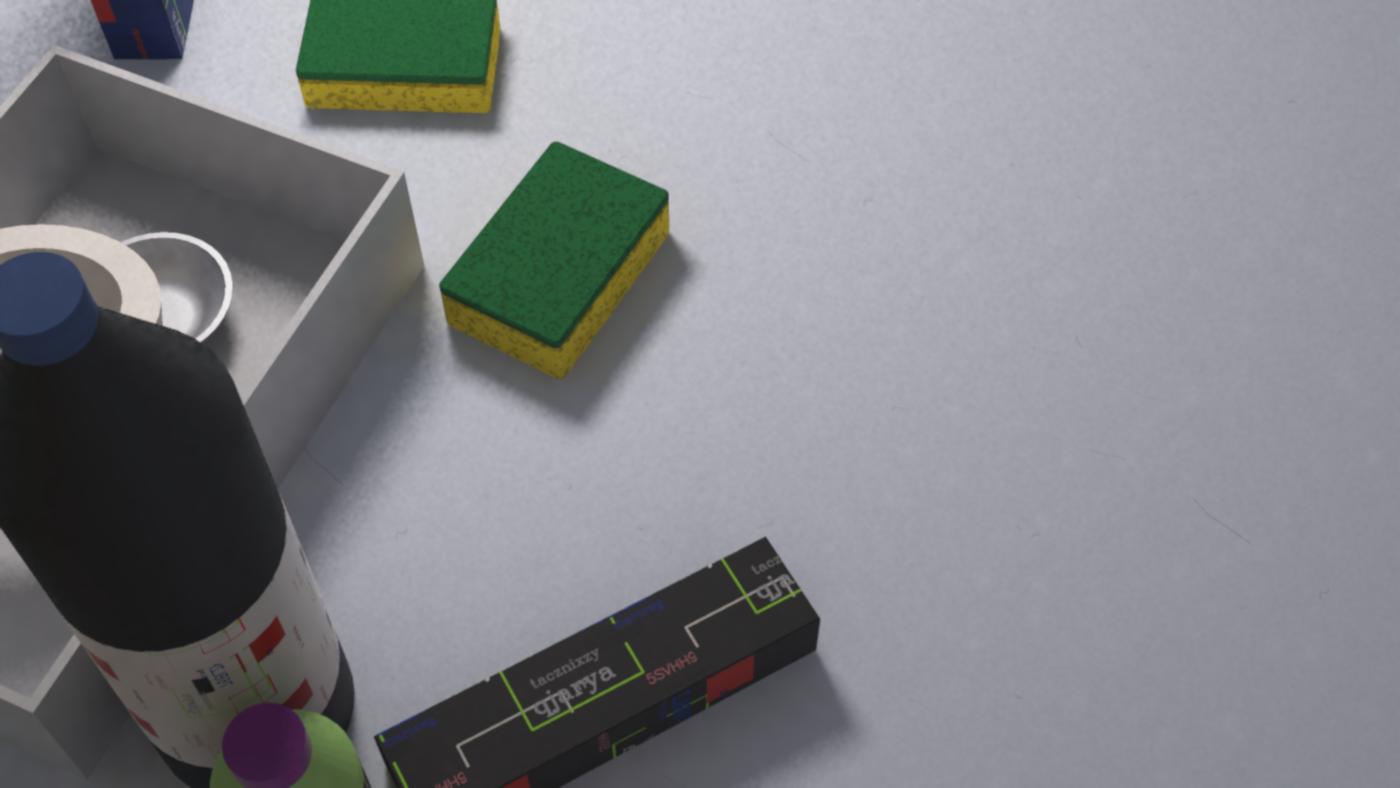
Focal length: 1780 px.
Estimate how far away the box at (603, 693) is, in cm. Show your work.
Real size ~ 5.5 cm
Edge pixels: (573, 634), (631, 748)
Size in pixels = sqrt((631 - 573)**2 + (748 - 634)**2) = 128 px
Distance from the camera = focal length * real size / size in pixels = 1780 * 5.5 / 128 = 76.5 cm
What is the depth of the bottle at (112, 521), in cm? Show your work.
Real size ~ 8.4 cm
Edge pixels: (22, 559), (265, 459)
Size in pixels = sqrt((265 - 22)**2 + (559 - 459)**2) = 263 px
Distance from the camera = focal length * real size / size in pixels = 1780 * 8.4 / 263 = 56.9 cm
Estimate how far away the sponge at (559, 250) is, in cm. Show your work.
Real size ~ 11.2 cm
Edge pixels: (490, 345), (619, 169)
Size in pixels = sqrt((619 - 490)**2 + (345 - 169)**2) = 218 px
Distance from the camera = focal length * real size / size in pixels = 1780 * 11.2 / 218 = 91.4 cm
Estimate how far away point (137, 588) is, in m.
0.588
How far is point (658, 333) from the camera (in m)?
0.888
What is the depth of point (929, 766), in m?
0.768
